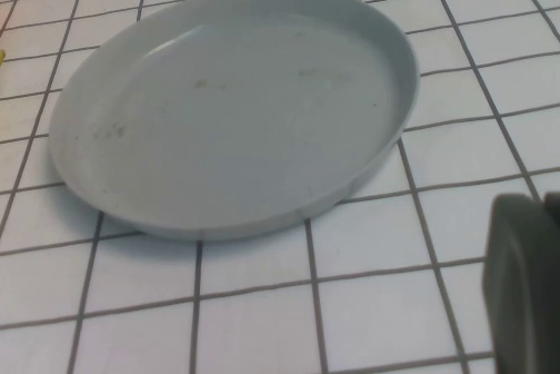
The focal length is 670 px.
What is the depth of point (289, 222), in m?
0.287
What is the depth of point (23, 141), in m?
0.371
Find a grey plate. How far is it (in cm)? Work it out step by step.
Location: (232, 101)
Endpoints: (50, 151), (417, 77)
Span in pixels = √((417 − 50)² + (151 − 77)²) = 374 px
Real span ≈ 18.6 cm
Distance = focal length × real span ÷ span in pixels = 670 × 18.6 ÷ 374 = 33.3 cm
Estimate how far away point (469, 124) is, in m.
0.328
